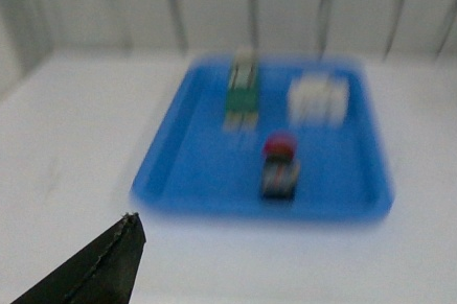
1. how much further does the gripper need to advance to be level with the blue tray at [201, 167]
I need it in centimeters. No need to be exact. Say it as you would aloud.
Thirty-three centimetres
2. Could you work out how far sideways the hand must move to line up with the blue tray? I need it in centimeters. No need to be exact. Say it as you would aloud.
Nine centimetres left
